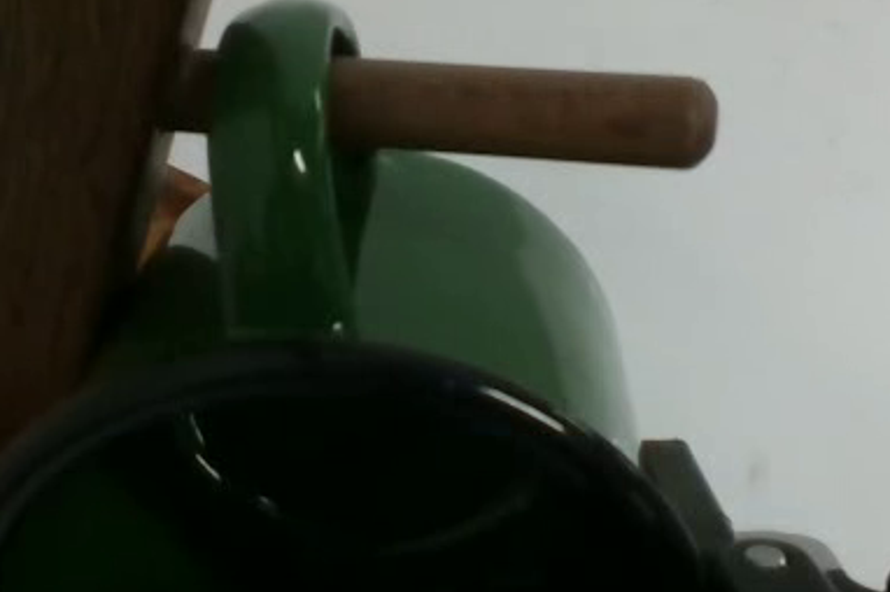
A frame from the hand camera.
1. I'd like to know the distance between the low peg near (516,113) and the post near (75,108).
approximately 44 mm
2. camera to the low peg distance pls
approximately 143 mm
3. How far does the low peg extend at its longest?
approximately 40 mm
